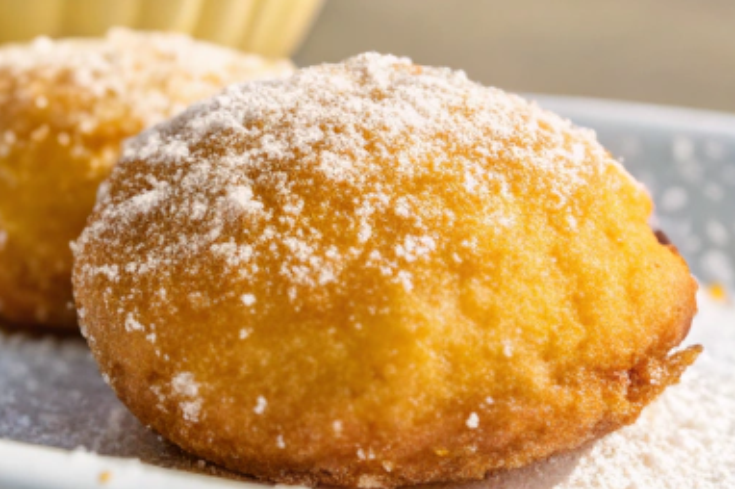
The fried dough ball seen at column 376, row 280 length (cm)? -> 6.3
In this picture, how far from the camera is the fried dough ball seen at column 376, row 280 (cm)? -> 21.2
